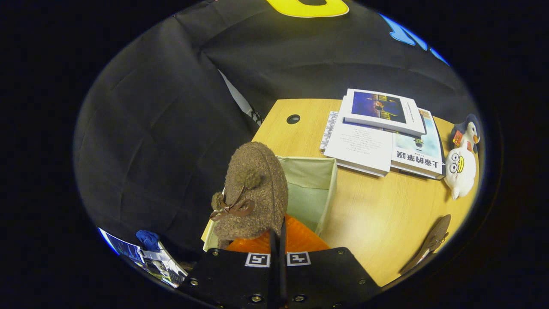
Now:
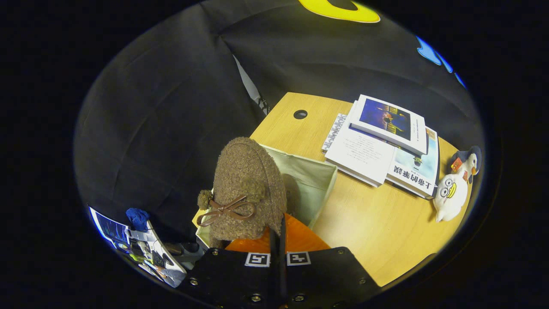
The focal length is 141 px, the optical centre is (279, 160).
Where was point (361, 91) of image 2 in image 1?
[348, 86]
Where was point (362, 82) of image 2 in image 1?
[347, 77]
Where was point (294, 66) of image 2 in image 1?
[278, 73]
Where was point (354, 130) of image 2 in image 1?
[348, 124]
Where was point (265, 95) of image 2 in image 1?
[256, 106]
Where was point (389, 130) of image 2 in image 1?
[383, 117]
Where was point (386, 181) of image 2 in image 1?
[391, 168]
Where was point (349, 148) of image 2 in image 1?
[347, 142]
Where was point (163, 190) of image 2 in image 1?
[169, 211]
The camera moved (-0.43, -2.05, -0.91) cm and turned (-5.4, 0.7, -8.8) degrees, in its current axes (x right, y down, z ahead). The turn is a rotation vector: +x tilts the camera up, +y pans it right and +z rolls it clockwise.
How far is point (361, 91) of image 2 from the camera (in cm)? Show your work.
In image 1: (348, 86)
Lens distortion: too large to triangulate
Depth by eye ≈ 45.6 cm
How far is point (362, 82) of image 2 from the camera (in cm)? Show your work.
In image 1: (347, 77)
Lens distortion: too large to triangulate
Depth by eye ≈ 41.4 cm
